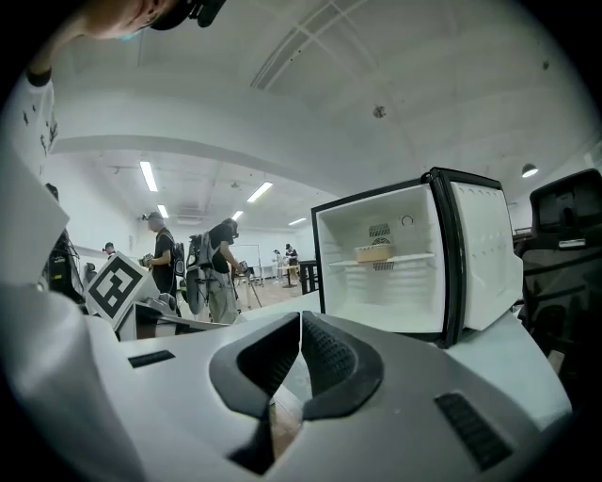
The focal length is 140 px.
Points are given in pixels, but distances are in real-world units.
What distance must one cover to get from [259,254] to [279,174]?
3.648 metres

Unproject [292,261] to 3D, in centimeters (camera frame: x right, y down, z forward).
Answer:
(-30.6, 67.7, 471.3)

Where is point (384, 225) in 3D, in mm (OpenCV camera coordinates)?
(349, -66, 545)

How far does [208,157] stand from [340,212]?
1.490 metres

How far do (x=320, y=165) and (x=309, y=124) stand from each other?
72.0 centimetres

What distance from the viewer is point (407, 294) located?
0.473 meters

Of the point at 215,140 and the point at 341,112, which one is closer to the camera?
the point at 215,140

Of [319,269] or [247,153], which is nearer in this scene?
[319,269]

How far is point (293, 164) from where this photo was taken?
1676 millimetres

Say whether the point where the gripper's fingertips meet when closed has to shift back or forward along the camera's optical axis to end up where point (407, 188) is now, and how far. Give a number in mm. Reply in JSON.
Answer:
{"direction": "forward", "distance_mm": 224}

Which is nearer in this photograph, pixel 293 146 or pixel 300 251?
pixel 293 146

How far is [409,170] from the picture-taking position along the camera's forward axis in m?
3.134

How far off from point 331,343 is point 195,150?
5.568ft

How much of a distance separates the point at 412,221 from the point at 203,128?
179.5 cm

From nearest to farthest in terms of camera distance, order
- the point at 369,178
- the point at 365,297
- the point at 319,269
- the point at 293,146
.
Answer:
the point at 319,269, the point at 365,297, the point at 293,146, the point at 369,178

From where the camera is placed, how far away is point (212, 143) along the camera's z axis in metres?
1.059

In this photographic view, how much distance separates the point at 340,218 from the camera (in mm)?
540

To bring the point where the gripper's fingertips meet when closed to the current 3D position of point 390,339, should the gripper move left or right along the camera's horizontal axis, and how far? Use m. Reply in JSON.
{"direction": "right", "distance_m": 0.055}

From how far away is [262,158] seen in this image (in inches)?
54.95

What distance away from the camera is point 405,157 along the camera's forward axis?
271.9 cm

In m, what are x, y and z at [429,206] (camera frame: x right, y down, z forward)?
(0.356, -0.096, 0.310)

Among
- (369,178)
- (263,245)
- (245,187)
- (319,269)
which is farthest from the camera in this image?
(263,245)

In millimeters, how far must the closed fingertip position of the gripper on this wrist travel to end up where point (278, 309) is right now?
759

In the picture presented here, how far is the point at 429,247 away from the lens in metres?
0.377

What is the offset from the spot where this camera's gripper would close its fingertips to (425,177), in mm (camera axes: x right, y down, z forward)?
(340, -224, 183)

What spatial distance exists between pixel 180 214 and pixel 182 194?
4.239 feet

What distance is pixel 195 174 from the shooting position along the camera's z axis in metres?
2.676
